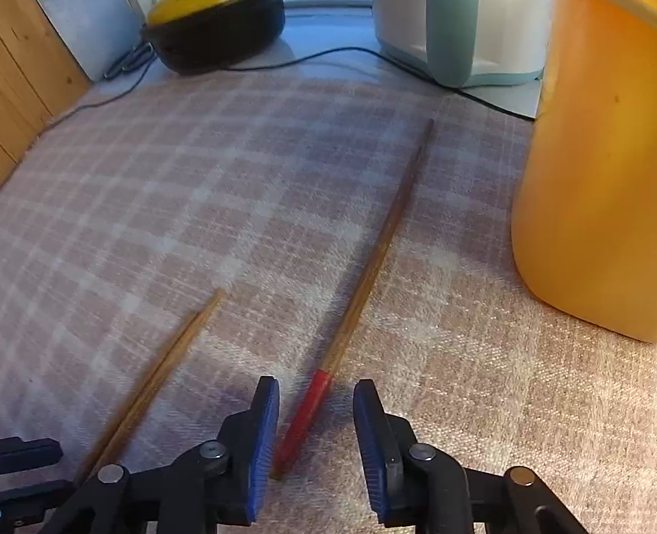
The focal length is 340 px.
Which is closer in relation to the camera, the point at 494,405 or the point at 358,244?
the point at 494,405

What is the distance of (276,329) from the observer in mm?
147

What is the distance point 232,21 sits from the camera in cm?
25.3

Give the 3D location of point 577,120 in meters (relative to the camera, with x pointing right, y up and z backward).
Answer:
(0.075, 0.046, -0.075)

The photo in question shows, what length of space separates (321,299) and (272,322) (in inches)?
0.96

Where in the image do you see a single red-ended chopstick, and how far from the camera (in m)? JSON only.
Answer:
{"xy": [364, 279], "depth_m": 0.155}

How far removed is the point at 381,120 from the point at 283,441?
20.1 cm

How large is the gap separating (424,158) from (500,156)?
0.172 ft

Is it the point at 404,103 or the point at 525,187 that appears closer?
the point at 525,187

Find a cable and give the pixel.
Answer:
(353, 48)

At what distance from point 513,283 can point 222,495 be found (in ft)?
0.481

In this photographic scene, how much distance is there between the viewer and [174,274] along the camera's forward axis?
0.169 meters

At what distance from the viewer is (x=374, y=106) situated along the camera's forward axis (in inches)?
8.82

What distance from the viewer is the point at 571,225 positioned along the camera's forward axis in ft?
0.317

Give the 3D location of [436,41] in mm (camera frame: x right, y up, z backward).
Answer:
(72, 148, -178)

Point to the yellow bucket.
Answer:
(634, 157)

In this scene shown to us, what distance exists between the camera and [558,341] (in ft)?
0.418

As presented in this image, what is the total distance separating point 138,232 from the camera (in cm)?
18.9

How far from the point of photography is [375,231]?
0.168 meters

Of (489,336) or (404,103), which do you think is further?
(404,103)
